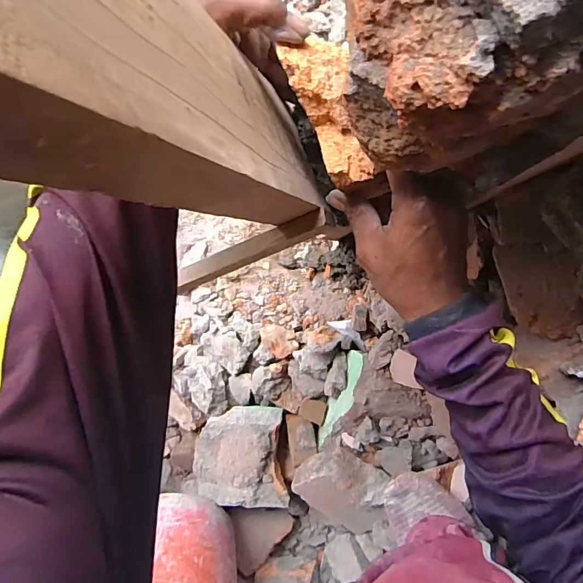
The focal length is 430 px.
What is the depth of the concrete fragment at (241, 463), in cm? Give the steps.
Edges: (245, 406), (245, 508)
Real size ≈ 16.7 cm
Size in pixels = 508 - 406 = 102 px
Distance = focal length * real size / size in pixels = 430 * 16.7 / 102 = 70.4 cm
